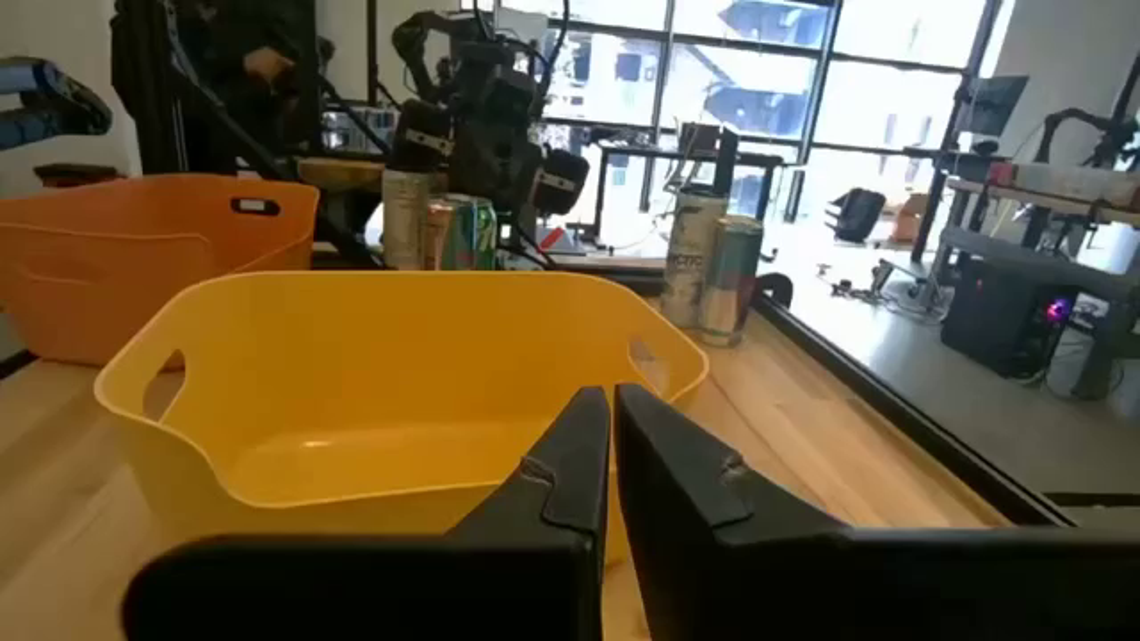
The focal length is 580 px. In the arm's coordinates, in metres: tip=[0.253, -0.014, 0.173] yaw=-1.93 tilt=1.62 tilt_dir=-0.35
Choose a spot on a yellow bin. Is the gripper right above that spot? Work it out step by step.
Yellow bin: at (378, 383)
Where the gripper would land: below the picture
Error right in the picture ≈ -0.130 m
Error up in the picture ≈ 0.272 m
Picture right, in the arm's axes = (cos(yaw), sin(yaw)) = (cos(-1.93), sin(-1.93)) = (-0.352, -0.936)
Picture up, in the arm's axes = (-sin(yaw), cos(yaw)) = (0.936, -0.352)
Move = error right * picture right + error up * picture up = -0.130 * (-0.352, -0.936) + 0.272 * (0.936, -0.352) = (0.300, 0.026) m
New position = tip + move = (0.253, -0.014) + (0.300, 0.026) = (0.553, 0.012) m
Distance to move = sqrt(0.300^2 + 0.026^2) = 0.301 m
Lined up (within 0.02 m)? 0.301 >= 0.02, so no
